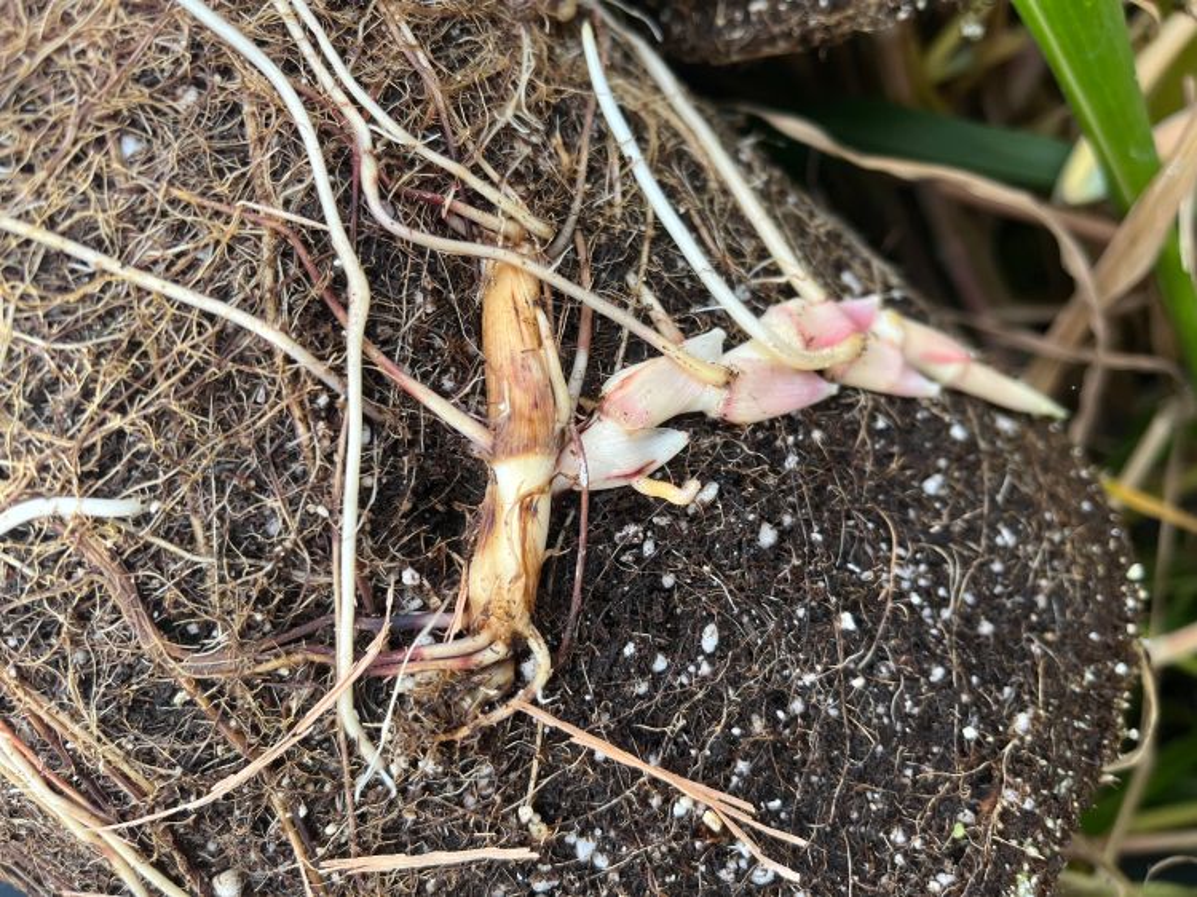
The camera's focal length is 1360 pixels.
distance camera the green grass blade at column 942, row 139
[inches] The green grass blade at column 942, row 139 sits about 11 in away.
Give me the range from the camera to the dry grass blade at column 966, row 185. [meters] I'd estimate 0.26 m.
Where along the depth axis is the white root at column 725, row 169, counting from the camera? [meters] It's roughly 0.23 m from the lens.
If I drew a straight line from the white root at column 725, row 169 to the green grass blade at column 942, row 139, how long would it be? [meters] Just about 0.07 m.
